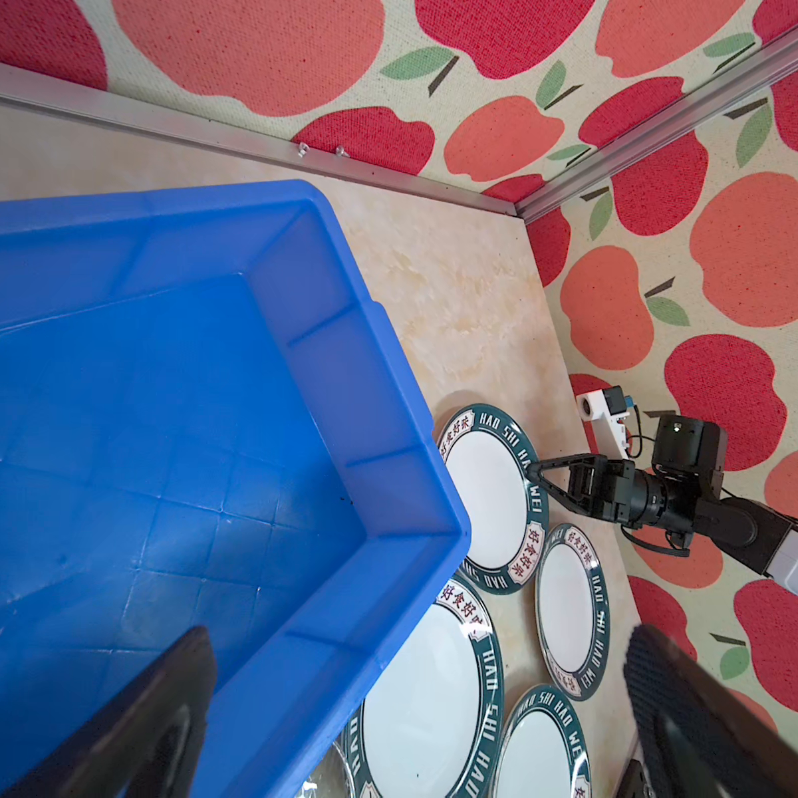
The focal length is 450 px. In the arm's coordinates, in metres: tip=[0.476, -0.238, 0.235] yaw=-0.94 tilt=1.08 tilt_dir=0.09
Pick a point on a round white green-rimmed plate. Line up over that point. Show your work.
Round white green-rimmed plate: at (421, 735)
Spot straight below the gripper: (134, 615)
Gap right in the picture ~ 0.223 m
Gap up in the picture ~ -0.088 m
Picture right, in the arm's axes = (cos(yaw), sin(yaw)) = (cos(-0.94), sin(-0.94)) = (0.590, -0.808)
Picture up, in the arm's axes = (-sin(yaw), cos(yaw)) = (0.808, 0.590)
Move = gap right * picture right + gap up * picture up = 0.223 * (0.590, -0.808) + (-0.088) * (0.808, 0.590) = (0.060, -0.232) m
Goal = tip + move = (0.476, -0.238) + (0.060, -0.232) = (0.536, -0.470) m
Distance to move = sqrt(0.060**2 + (-0.232)**2) = 0.240 m
Lined up already (within 0.02 m)? 0.240 >= 0.02, so no
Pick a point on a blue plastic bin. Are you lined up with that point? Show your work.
Blue plastic bin: at (115, 419)
Spot straight below the gripper: (134, 615)
Gap right in the picture ~ -0.030 m
Gap up in the picture ~ 0.094 m
Picture right, in the arm's axes = (cos(yaw), sin(yaw)) = (cos(-0.94), sin(-0.94)) = (0.590, -0.808)
Picture up, in the arm's axes = (-sin(yaw), cos(yaw)) = (0.808, 0.590)
Move = gap right * picture right + gap up * picture up = -0.030 * (0.590, -0.808) + 0.094 * (0.808, 0.590) = (0.058, 0.080) m
Goal = tip + move = (0.476, -0.238) + (0.058, 0.080) = (0.534, -0.158) m
Distance to move = sqrt(0.058**2 + 0.080**2) = 0.099 m
Lined up (within 0.02 m)? 0.099 >= 0.02, so no
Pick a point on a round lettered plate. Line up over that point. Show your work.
Round lettered plate: at (487, 450)
Spot straight below the gripper: (134, 615)
Gap right in the picture ~ 0.323 m
Gap up in the picture ~ 0.148 m
Picture right, in the arm's axes = (cos(yaw), sin(yaw)) = (cos(-0.94), sin(-0.94)) = (0.590, -0.808)
Picture up, in the arm's axes = (-sin(yaw), cos(yaw)) = (0.808, 0.590)
Move = gap right * picture right + gap up * picture up = 0.323 * (0.590, -0.808) + 0.148 * (0.808, 0.590) = (0.310, -0.174) m
Goal = tip + move = (0.476, -0.238) + (0.310, -0.174) = (0.786, -0.412) m
Distance to move = sqrt(0.310**2 + (-0.174)**2) = 0.355 m
Lined up already (within 0.02 m)? 0.355 >= 0.02, so no
